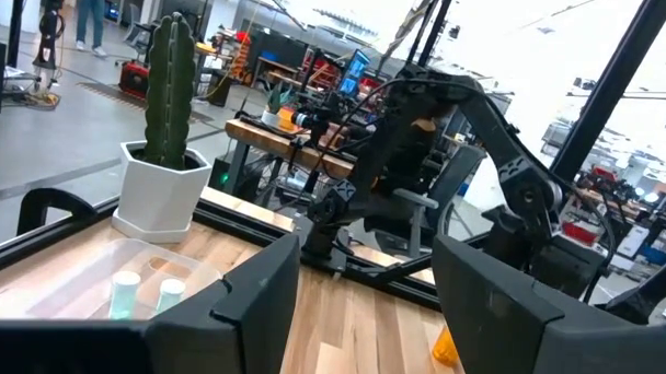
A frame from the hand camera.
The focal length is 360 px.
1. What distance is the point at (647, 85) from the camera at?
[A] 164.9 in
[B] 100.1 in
A
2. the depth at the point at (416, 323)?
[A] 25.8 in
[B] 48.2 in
A
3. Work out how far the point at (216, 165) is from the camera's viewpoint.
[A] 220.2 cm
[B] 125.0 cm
A
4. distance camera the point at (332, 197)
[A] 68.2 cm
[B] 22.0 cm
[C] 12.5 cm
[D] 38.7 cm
A
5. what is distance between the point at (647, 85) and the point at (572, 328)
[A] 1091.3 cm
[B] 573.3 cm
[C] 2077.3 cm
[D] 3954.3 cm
B
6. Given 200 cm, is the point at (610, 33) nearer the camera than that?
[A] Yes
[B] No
B
